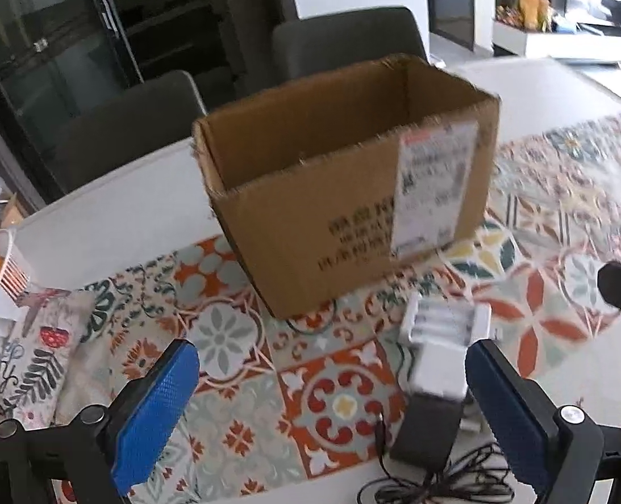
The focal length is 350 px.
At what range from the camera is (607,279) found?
10.4cm

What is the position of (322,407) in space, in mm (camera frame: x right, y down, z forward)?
(9, 127, 266)

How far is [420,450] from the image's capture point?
0.20 metres

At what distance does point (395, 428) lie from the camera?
24.3cm

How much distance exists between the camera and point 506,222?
34.7 cm

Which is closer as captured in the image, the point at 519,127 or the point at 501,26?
the point at 519,127

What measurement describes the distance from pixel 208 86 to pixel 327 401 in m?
3.01

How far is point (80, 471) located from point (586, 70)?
3.47 metres

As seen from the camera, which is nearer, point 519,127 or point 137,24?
point 519,127

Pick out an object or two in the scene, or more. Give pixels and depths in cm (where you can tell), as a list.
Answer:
- tangled cable (438, 485)
- open cardboard box (347, 178): 23.2 cm
- white battery charger (443, 326): 27.8 cm
- black adapter (426, 428): 21.3 cm
- printed fabric pouch (29, 355)

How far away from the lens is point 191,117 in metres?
0.63

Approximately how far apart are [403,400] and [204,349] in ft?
0.62

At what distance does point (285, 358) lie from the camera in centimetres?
30.1

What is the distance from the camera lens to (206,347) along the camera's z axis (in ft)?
1.06

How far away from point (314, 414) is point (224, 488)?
0.10 m

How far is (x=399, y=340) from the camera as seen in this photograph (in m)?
0.28

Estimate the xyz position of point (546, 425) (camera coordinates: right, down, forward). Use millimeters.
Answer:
(55, 42, 61)

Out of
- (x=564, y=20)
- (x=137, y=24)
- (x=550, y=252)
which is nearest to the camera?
(x=550, y=252)
